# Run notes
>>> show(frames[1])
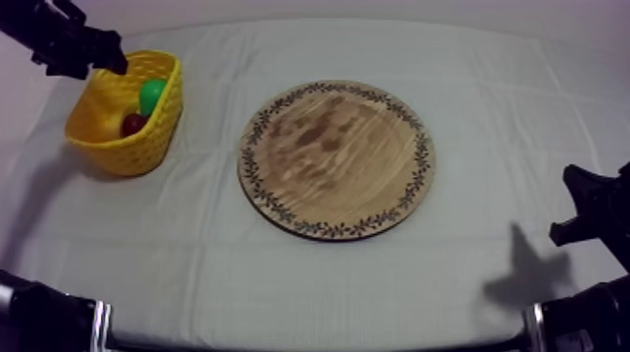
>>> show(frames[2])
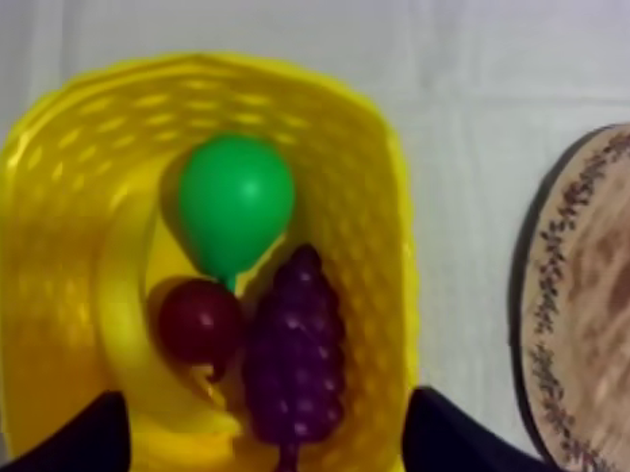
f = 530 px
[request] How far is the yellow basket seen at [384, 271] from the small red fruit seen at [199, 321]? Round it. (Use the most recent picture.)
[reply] Approximately 10 centimeters.
